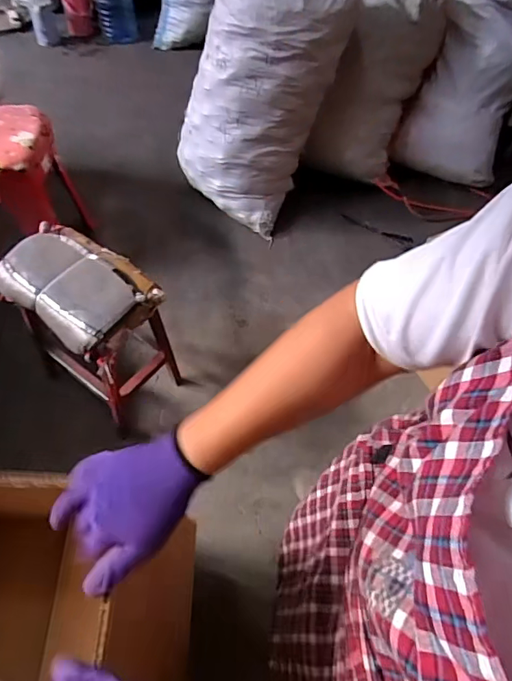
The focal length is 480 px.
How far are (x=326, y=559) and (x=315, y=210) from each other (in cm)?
158.8

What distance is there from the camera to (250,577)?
130.9 cm

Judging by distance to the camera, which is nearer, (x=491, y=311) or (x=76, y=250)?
(x=491, y=311)

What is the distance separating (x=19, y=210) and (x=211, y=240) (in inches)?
29.76

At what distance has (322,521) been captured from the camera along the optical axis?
74.2cm

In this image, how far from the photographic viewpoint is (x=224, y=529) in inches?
52.22

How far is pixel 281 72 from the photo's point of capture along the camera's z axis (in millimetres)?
1523

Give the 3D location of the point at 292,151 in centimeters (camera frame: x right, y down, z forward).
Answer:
(14.2, -73.3, 179.8)

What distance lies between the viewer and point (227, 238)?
200.7cm

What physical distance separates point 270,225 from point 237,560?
1198 millimetres

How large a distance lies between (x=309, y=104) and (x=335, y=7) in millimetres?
329

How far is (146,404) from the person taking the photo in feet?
4.980

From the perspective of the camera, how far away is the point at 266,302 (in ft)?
5.582

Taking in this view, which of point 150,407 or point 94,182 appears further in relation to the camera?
point 94,182

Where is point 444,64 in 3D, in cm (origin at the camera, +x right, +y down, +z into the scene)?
(73.5, -107.8, 178.9)

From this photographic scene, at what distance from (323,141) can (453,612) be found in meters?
1.844

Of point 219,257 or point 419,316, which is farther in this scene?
point 219,257

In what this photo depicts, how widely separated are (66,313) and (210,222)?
1.033 meters

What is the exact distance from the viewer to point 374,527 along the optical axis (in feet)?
1.235

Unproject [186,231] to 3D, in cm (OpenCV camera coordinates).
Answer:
(-29.7, -46.9, 201.8)

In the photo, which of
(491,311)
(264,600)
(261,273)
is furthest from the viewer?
(261,273)

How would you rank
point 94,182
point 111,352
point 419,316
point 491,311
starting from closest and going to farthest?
point 491,311 < point 419,316 < point 111,352 < point 94,182

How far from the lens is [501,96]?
1.797 meters
